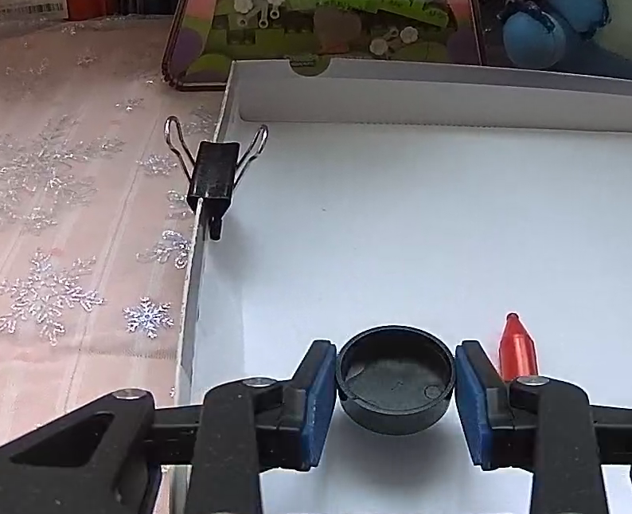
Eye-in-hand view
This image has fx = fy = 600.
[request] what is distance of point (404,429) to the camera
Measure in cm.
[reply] About 16 centimeters.
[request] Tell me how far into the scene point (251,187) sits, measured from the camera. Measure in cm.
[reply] About 25 centimeters.
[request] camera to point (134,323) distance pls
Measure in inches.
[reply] About 8 inches.
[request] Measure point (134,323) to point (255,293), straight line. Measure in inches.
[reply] About 2 inches.
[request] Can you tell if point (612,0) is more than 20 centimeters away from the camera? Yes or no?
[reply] Yes.
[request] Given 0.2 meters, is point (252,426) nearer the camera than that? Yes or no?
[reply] Yes.
